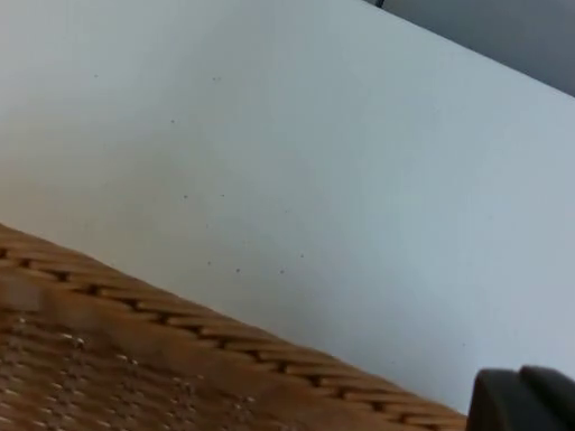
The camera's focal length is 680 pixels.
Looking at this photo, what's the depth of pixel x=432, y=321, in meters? 0.410
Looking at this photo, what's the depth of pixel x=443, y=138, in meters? 0.440
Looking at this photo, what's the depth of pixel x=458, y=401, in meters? 0.400
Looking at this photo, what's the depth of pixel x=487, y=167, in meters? 0.437
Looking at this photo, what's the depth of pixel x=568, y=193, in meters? 0.438
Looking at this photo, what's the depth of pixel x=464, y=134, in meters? 0.442
